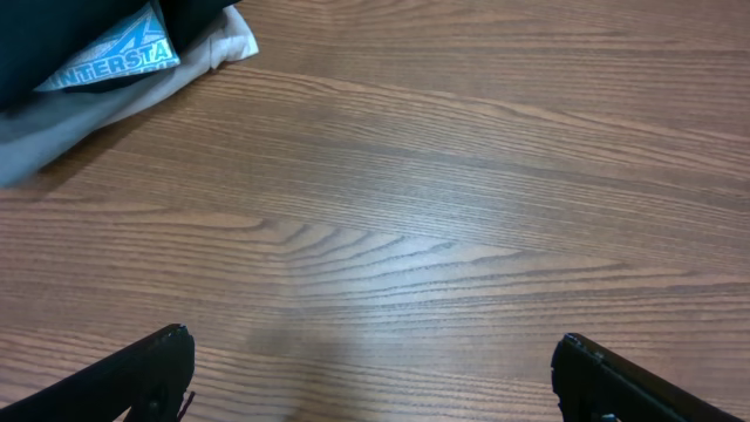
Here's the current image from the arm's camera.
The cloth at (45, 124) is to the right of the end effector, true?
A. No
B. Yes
A

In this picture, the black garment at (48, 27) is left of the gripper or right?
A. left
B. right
A

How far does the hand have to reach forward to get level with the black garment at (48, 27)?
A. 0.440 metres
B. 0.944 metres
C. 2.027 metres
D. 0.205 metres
D

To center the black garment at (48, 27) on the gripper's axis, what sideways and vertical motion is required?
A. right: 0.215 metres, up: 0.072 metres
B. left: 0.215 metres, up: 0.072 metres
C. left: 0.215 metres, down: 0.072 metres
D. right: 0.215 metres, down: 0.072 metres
B

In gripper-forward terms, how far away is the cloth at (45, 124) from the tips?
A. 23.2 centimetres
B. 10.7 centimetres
A

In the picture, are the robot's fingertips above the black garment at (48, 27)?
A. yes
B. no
B

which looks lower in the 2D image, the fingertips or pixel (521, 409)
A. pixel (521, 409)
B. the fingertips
A

